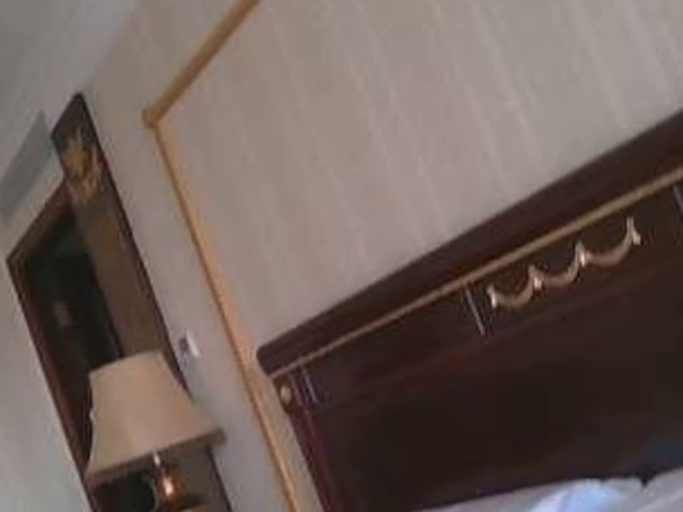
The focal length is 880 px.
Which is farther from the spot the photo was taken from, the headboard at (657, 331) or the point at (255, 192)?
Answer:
point at (255, 192)
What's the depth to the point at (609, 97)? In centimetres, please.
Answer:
154.5
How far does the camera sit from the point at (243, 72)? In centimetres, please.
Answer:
231.3
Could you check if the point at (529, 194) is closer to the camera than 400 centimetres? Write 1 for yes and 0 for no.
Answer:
1
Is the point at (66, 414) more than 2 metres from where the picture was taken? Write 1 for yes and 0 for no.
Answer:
1
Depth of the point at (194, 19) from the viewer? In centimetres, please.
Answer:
244.2
